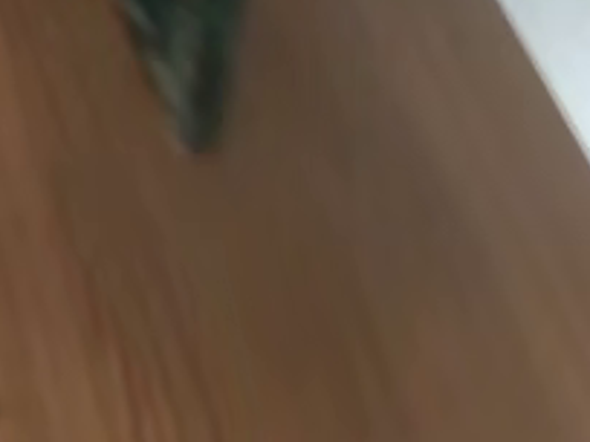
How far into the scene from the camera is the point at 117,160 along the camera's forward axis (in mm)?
535

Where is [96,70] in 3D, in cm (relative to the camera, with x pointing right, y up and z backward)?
(-12.1, 9.2, -56.2)

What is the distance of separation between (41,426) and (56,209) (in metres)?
0.122

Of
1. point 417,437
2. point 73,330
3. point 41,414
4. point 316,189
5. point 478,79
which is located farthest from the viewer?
point 478,79

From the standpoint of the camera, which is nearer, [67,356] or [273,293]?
[67,356]

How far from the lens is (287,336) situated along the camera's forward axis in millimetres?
527

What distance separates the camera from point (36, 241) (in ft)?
1.591

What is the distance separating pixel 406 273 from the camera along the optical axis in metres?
0.591

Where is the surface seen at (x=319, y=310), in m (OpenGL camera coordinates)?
(0.013, -0.051, -0.546)

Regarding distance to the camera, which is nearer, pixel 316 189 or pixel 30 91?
pixel 30 91

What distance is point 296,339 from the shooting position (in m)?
0.529

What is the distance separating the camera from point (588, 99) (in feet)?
2.395

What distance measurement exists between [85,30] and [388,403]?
0.290m

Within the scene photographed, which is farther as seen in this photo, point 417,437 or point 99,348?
point 417,437

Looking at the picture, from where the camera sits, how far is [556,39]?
0.749 metres

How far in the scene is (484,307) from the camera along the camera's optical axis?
0.605 metres

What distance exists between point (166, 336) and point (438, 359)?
171 mm

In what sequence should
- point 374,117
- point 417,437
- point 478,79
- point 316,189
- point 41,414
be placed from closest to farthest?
point 41,414 < point 417,437 < point 316,189 < point 374,117 < point 478,79

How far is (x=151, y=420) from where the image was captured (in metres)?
0.465

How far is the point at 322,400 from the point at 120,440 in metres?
0.118

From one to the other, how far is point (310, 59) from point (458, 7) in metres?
0.173

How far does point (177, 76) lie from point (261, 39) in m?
0.452

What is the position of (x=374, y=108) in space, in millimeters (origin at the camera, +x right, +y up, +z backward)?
(54, 78, -657)
